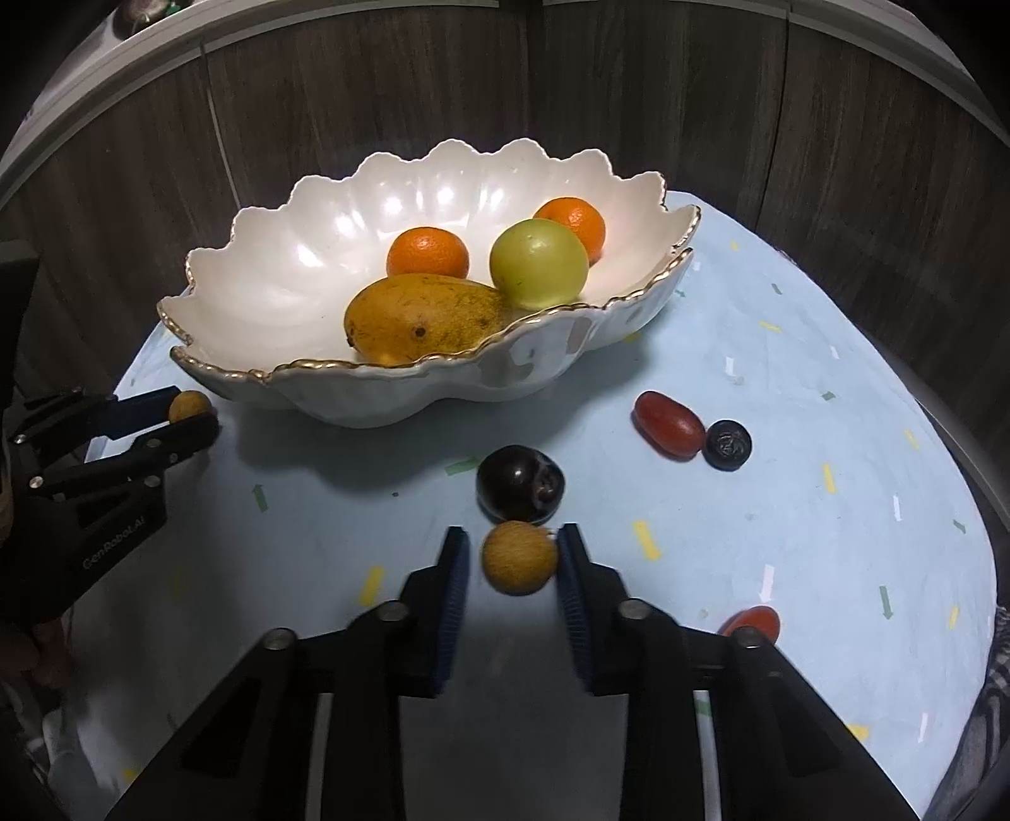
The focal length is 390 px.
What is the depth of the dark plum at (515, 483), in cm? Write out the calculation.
True size ≈ 2.8 cm
Edge pixels: (476, 482), (565, 486)
Apparent size = √((565 − 476)² + (486 − 482)²) = 89 px
Distance = focal length × true size / apparent size = 390 × 2.8 / 89 = 12.3 cm
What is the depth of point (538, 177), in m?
0.245
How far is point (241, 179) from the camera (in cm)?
28.9
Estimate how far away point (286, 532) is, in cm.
13.0
